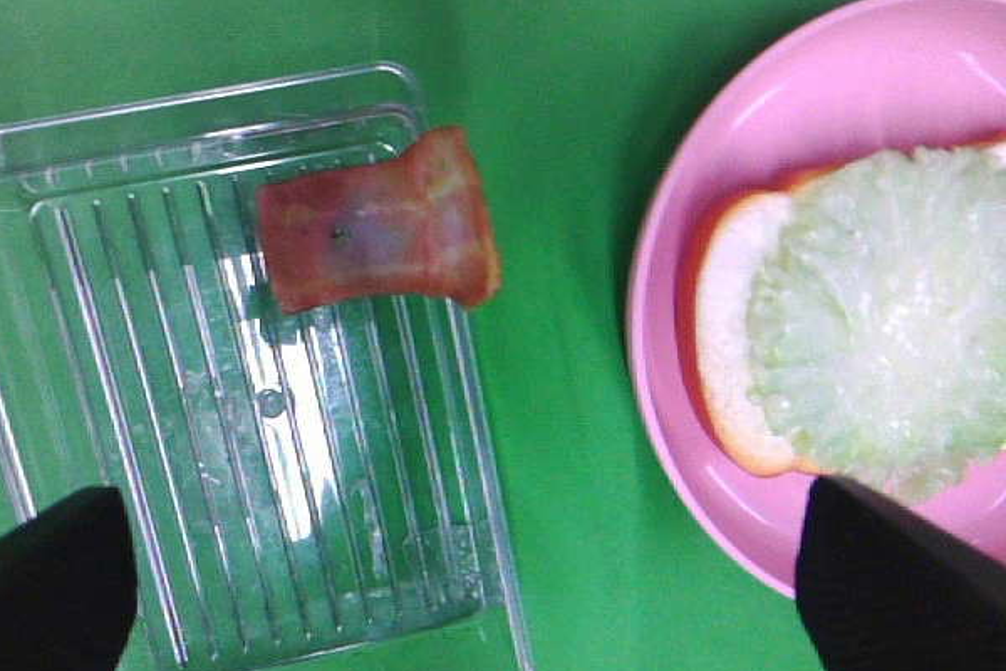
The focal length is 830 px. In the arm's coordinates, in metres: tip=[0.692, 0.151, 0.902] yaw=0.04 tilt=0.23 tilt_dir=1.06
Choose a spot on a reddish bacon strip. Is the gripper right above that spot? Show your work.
Reddish bacon strip: pixel (399, 225)
Spot straight below the gripper: (397, 332)
Error right in the picture ≈ 0.000 m
Error up in the picture ≈ 0.037 m
Picture right, in the arm's axes = (cos(yaw), sin(yaw)) = (cos(0.04), sin(0.04)) = (0.999, 0.040)
Picture up, in the arm's axes = (-sin(yaw), cos(yaw)) = (-0.040, 0.999)
Move = error right · picture right + error up · picture up = 0.000 · (0.999, 0.040) + 0.037 · (-0.040, 0.999) = (-0.001, 0.037) m
Target = tip + move = (0.692, 0.151) + (-0.001, 0.037) = (0.691, 0.188) m
Length of the move = √((-0.001)² + 0.037²) = 0.037 m
Lined up (within 0.02 m)? 0.037 ≥ 0.02, so no
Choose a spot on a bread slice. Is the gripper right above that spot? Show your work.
Bread slice: pixel (746, 225)
Spot straight below the gripper: (397, 332)
Error right in the picture ≈ 0.111 m
Error up in the picture ≈ 0.040 m
Picture right, in the arm's axes = (cos(yaw), sin(yaw)) = (cos(0.04), sin(0.04)) = (0.999, 0.040)
Picture up, in the arm's axes = (-sin(yaw), cos(yaw)) = (-0.040, 0.999)
Move = error right · picture right + error up · picture up = 0.111 · (0.999, 0.040) + 0.040 · (-0.040, 0.999) = (0.109, 0.044) m
Target = tip + move = (0.692, 0.151) + (0.109, 0.044) = (0.801, 0.195) m
Length of the move = √(0.109² + 0.044²) = 0.118 m
Lined up (within 0.02 m)? 0.118 ≥ 0.02, so no
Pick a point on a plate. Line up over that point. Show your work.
Plate: pixel (899, 69)
Spot straight below the gripper: (397, 332)
Error right in the picture ≈ 0.169 m
Error up in the picture ≈ 0.091 m
Picture right, in the arm's axes = (cos(yaw), sin(yaw)) = (cos(0.04), sin(0.04)) = (0.999, 0.040)
Picture up, in the arm's axes = (-sin(yaw), cos(yaw)) = (-0.040, 0.999)
Move = error right · picture right + error up · picture up = 0.169 · (0.999, 0.040) + 0.091 · (-0.040, 0.999) = (0.165, 0.098) m
Target = tip + move = (0.692, 0.151) + (0.165, 0.098) = (0.857, 0.249) m
Length of the move = √(0.165² + 0.098²) = 0.192 m
Lined up before moving (within 0.02 m)? 0.192 ≥ 0.02, so no
